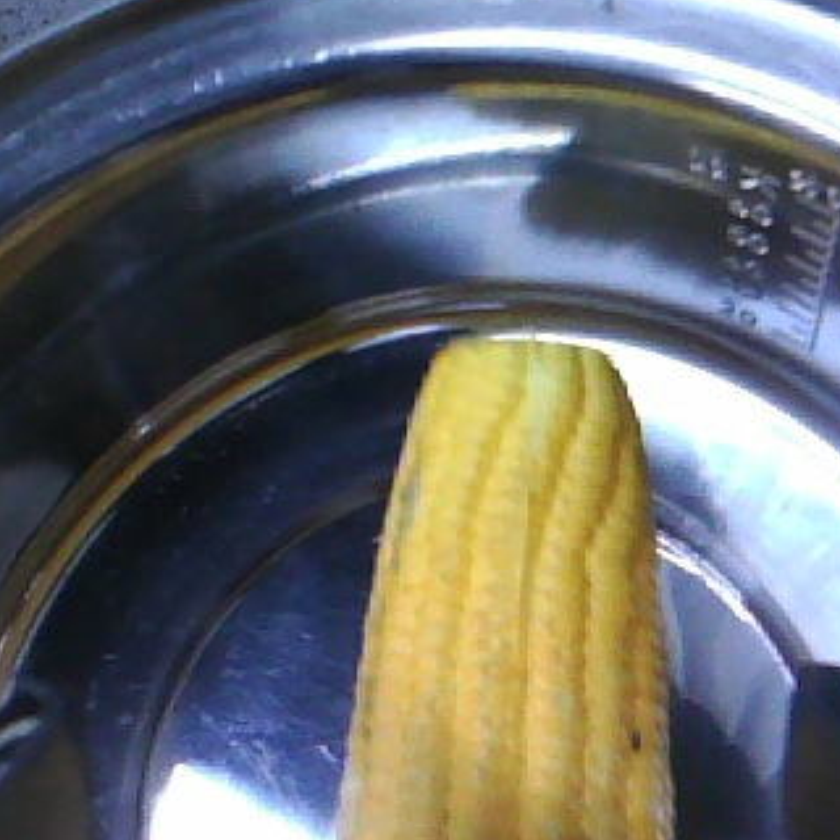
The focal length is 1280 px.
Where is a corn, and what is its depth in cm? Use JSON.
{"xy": [507, 733], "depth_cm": 17.2}
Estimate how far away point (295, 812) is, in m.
0.228
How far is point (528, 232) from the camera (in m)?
0.220
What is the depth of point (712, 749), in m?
0.224
